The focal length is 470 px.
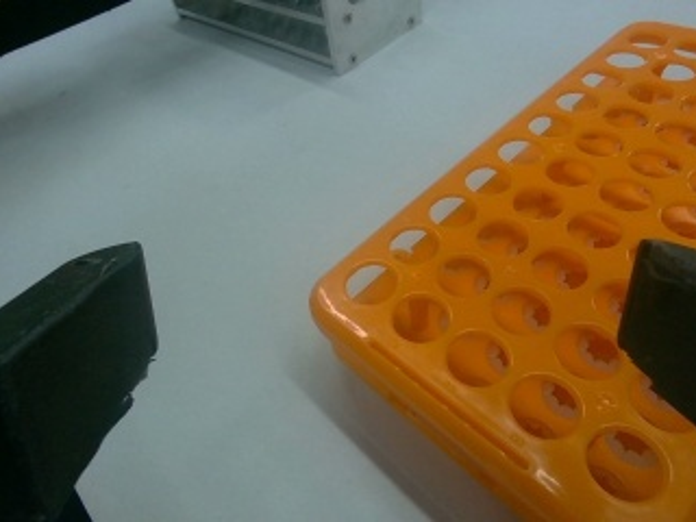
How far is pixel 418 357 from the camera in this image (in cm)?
14.4

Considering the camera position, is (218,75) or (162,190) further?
(218,75)

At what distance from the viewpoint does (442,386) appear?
137 mm

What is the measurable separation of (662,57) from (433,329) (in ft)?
0.620

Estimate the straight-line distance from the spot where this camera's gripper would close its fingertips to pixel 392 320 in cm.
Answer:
4.4

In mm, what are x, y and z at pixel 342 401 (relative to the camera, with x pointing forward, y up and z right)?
(191, -57, -2)

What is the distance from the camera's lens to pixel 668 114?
198 millimetres

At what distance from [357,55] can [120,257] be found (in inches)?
12.89

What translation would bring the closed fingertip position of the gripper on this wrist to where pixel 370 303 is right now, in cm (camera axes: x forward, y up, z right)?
(5.1, -0.8, -0.2)

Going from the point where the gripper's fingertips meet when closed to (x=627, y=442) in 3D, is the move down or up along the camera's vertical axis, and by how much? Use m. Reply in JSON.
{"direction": "down", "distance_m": 0.041}

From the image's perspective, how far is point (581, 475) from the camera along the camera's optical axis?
116 mm

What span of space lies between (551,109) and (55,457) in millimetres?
220

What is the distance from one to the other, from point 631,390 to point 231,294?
17.5 cm

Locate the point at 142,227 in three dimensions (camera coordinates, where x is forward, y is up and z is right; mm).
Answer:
(283, 20, -123)

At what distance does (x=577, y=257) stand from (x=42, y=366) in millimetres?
153

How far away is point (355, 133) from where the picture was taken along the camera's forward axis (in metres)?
0.310

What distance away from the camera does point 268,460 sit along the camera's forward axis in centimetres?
18.0

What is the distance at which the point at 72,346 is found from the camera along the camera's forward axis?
66 mm

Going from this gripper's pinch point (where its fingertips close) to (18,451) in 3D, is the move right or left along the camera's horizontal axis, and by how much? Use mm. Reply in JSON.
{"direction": "left", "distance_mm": 50}

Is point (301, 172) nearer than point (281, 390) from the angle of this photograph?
No

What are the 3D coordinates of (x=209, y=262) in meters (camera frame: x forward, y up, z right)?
(0.255, -0.001, -0.074)

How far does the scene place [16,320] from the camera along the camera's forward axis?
0.204ft

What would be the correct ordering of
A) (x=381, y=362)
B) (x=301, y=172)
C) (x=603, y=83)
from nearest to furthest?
(x=381, y=362), (x=603, y=83), (x=301, y=172)

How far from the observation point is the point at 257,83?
37.5cm

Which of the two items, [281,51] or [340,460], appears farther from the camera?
[281,51]

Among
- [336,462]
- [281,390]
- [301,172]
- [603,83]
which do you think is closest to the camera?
[336,462]

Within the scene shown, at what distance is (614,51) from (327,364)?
0.697ft
